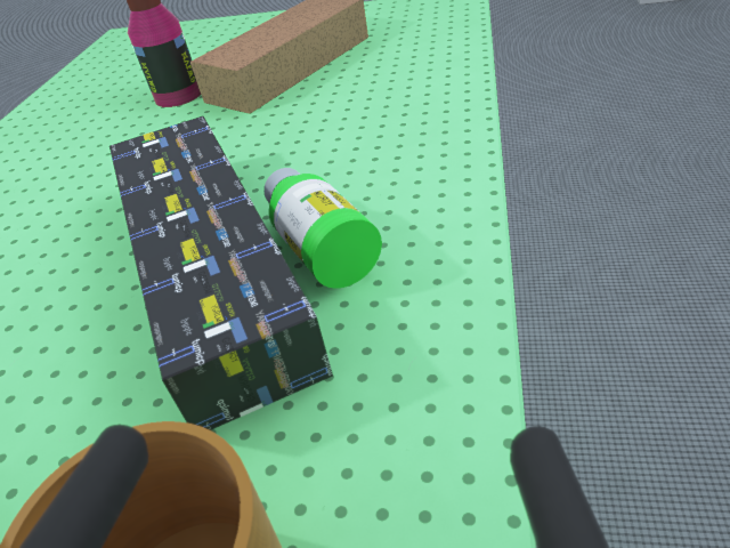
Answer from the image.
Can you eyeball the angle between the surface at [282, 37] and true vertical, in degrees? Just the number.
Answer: 88
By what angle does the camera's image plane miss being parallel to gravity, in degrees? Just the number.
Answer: 41
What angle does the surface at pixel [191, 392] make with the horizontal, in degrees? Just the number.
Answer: 90
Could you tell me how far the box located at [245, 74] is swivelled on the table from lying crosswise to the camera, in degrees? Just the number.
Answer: 54
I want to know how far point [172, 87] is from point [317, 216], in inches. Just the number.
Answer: 13.2
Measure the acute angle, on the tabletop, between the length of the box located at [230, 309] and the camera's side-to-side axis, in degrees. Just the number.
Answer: 66
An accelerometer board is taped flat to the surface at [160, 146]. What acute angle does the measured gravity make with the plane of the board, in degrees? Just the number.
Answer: 90
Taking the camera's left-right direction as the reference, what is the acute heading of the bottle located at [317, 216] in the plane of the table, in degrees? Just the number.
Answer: 60
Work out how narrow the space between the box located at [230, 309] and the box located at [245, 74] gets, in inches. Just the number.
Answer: 3.6
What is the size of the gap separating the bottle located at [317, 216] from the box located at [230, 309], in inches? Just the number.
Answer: 0.3
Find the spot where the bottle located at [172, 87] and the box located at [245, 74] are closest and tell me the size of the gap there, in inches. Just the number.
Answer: 0.7
